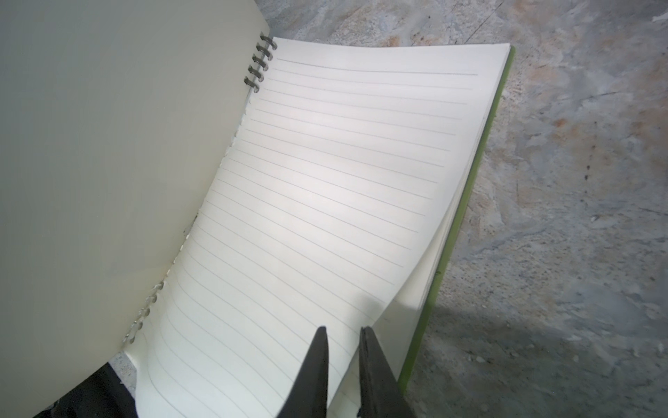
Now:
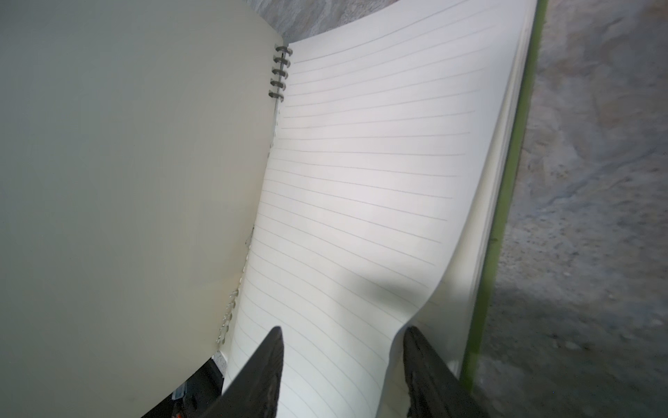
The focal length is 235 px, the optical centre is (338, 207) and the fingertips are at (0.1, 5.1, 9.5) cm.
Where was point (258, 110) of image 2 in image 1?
[230, 97]
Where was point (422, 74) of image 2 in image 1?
[402, 119]
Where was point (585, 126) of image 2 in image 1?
[509, 201]
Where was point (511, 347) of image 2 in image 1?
[439, 359]
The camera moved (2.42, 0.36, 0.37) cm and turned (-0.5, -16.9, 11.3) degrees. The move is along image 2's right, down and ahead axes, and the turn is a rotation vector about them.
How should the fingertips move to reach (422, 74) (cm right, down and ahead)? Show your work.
In image 1: (402, 119)
Lens distortion: small
Without the rotation = (402, 119) rotated by (0.5, 16.9, -11.3) degrees = (463, 86)
Parallax in x = 463 - 422 = 41 px
Pixels from centre = 463 - 338 = 125 px
Depth = (focal length * move right - pixels from centre * move ahead) / parallax = (235 * 2.42 - 125 * 0.37) / 41 = (568.7 - 46.25) / 41 = 522.45 / 41 = 12.7 cm
Right of the camera: about 4.6 cm
Down from the camera: about -6.6 cm
Offset = (right, down, depth) - fingertips = (4.6, -6.6, 12.7) - (0.1, 5.1, 9.5) = (4.5, -11.7, 3.2) cm
Between the fingers? no
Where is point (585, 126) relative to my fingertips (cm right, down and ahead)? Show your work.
In image 1: (509, 201)
Lens distortion: small
Without the rotation = (509, 201) rotated by (0.5, 16.9, -11.3) degrees = (642, 143)
Parallax in x = 642 - 585 = 57 px
Pixels from centre = 642 - 338 = 304 px
Depth = (focal length * move right - pixels from centre * move ahead) / parallax = (235 * 2.42 - 304 * 0.37) / 57 = (568.7 - 112.48) / 57 = 456.22 / 57 = 8.0 cm
Right of the camera: about 8.4 cm
Down from the camera: about -2.6 cm
Offset = (right, down, depth) - fingertips = (8.4, -2.6, 8.0) - (0.1, 5.1, 9.5) = (8.3, -7.7, -1.5) cm
Between the fingers? no
